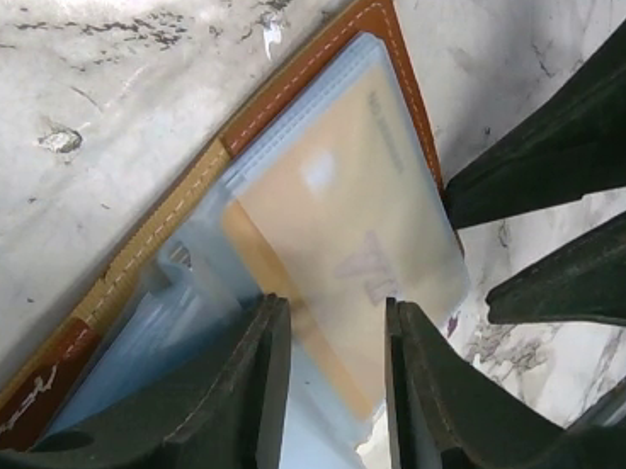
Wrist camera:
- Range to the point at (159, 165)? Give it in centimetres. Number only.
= 12.7
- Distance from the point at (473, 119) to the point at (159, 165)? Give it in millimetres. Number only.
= 127
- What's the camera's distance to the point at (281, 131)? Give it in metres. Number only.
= 0.139
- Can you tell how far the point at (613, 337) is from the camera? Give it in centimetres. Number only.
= 42.8
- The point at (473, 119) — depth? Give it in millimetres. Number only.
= 220
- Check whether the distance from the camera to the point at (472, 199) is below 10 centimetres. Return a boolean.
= false
